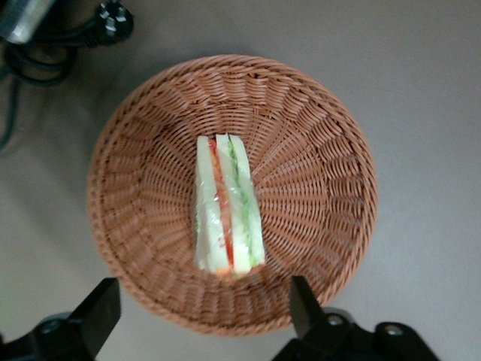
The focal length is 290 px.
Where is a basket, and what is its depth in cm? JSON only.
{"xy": [316, 180], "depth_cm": 32.8}
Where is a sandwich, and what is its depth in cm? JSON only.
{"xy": [225, 204], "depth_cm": 25.8}
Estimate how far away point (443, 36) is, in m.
0.309
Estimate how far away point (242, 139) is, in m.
0.319
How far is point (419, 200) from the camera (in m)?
0.343
